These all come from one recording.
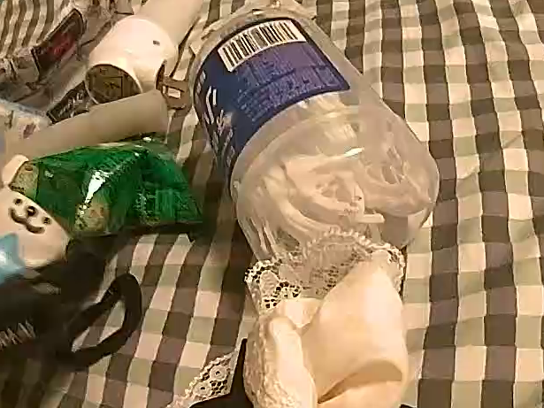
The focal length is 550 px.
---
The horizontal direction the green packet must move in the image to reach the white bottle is right.
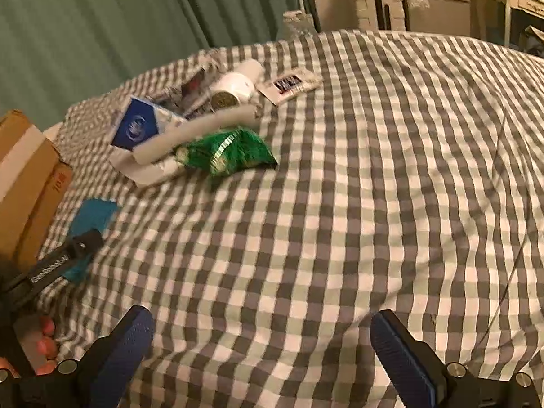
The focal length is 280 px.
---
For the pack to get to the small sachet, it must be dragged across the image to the right.
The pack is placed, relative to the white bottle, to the left in this shot.
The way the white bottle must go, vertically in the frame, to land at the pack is down.
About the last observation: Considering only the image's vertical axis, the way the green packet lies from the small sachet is down.
